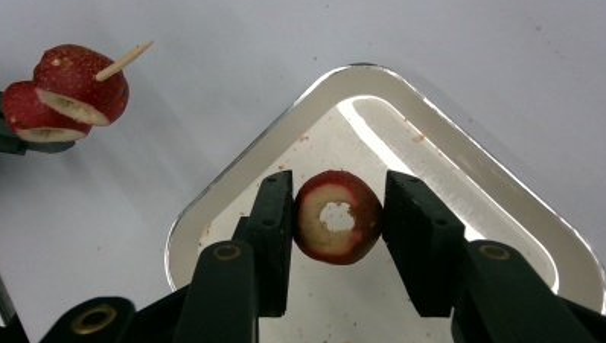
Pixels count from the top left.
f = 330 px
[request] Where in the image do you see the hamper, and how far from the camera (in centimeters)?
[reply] Not in frame
[request] I need to know: is the white tray at (239, 182) over 30cm from the camera? Answer yes or no.
[reply] No
